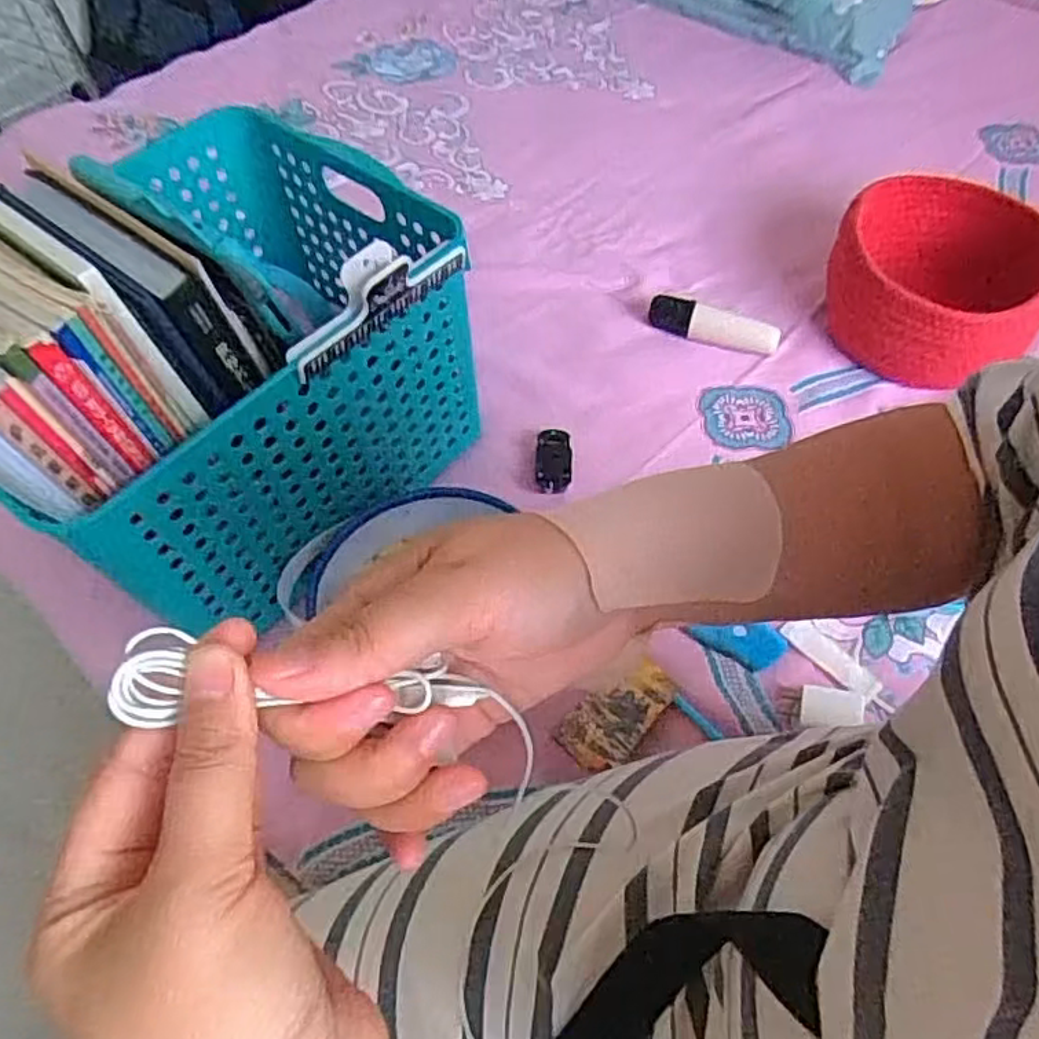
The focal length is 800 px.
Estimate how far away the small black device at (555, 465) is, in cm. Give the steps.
Endpoints: (553, 428), (553, 495)
Actual size ~ 6.0 cm
Size in the image = 495 - 428 = 67 px
Depth = focal length * actual size / size in the image = 800 * 6.0 / 67 = 71.6 cm
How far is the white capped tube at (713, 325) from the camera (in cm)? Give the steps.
Endpoints: (647, 307), (779, 346)
Actual size ~ 14.1 cm
Size in the image = sqrt((779 - 647)**2 + (346 - 307)**2) = 138 px
Depth = focal length * actual size / size in the image = 800 * 14.1 / 138 = 81.7 cm
